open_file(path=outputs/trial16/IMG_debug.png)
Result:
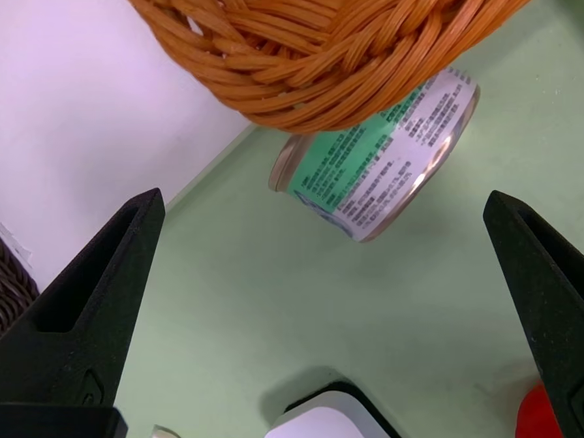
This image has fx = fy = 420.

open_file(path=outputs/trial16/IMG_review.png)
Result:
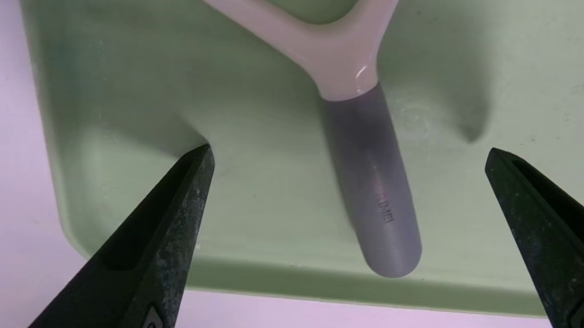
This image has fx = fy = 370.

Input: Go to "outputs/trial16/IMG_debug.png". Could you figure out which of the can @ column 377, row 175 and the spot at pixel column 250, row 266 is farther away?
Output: the spot at pixel column 250, row 266
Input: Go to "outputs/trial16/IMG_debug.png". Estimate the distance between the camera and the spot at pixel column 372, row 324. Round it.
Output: 20 centimetres
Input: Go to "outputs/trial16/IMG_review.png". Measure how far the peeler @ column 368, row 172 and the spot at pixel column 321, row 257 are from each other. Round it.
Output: 7 centimetres
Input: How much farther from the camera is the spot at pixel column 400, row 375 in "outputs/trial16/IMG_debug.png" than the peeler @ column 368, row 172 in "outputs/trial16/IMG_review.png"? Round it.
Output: 9 centimetres
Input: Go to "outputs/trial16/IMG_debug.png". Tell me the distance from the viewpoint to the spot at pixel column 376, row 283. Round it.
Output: 19 centimetres
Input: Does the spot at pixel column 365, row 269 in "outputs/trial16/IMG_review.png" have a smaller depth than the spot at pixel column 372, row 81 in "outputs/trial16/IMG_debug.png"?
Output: no
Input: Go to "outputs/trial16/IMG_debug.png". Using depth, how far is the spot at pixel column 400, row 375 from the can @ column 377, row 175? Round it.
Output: 13 centimetres
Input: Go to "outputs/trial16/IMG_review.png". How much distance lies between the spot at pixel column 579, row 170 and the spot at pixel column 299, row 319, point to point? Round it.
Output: 15 centimetres
